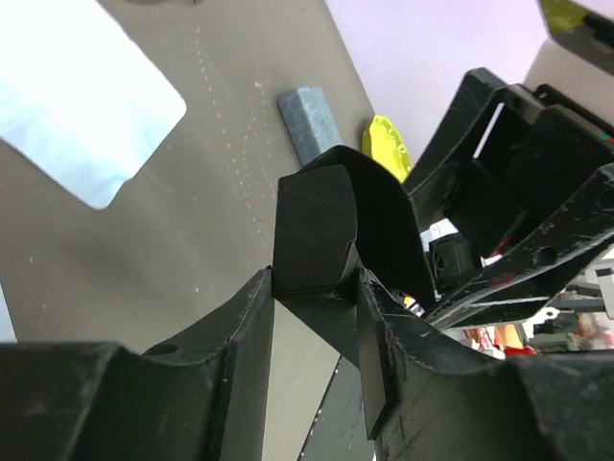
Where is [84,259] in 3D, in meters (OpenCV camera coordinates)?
(-0.147, 0.019, 0.241)

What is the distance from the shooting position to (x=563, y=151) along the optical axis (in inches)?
6.63

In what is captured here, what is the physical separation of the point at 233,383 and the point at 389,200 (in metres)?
0.106

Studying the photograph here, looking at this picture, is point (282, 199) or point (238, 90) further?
point (238, 90)

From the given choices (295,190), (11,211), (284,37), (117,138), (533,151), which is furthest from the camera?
(284,37)

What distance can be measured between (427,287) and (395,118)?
666 millimetres

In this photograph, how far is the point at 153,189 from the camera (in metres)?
0.294

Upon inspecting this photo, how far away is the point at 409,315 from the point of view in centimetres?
9.7

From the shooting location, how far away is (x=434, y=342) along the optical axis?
0.078 m

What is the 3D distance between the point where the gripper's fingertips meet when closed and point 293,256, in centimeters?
1.8

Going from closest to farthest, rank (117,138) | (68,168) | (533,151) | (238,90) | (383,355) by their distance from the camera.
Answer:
1. (383,355)
2. (533,151)
3. (68,168)
4. (117,138)
5. (238,90)

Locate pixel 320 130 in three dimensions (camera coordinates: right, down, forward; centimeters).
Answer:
(1.1, -12.5, 46.4)

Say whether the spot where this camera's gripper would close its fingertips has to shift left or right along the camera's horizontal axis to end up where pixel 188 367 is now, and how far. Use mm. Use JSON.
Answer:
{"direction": "left", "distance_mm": 17}

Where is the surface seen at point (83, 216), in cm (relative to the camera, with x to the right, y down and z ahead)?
(-15.1, -1.0, 24.6)

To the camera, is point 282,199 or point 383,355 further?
point 282,199

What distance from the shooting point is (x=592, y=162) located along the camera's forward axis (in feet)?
0.521

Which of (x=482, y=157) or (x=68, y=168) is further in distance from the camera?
(x=68, y=168)

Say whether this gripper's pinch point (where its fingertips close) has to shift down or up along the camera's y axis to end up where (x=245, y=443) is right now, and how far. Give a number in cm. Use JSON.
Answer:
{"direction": "down", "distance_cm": 3.0}

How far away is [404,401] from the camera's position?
65 millimetres

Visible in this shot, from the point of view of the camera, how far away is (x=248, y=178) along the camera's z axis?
1.278 ft

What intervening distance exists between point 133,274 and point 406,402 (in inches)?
9.72

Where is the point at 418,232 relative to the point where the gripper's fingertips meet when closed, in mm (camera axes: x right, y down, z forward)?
(45, -18, 12)

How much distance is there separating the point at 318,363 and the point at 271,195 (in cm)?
19.2

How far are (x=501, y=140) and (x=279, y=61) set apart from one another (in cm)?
36.2

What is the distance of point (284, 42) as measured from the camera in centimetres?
51.1

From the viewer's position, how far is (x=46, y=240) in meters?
0.225

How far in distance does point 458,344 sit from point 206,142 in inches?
12.67
